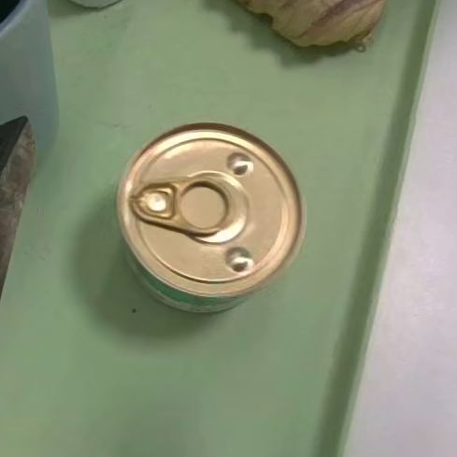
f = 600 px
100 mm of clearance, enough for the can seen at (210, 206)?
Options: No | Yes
Yes
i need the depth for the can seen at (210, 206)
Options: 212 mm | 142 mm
212 mm
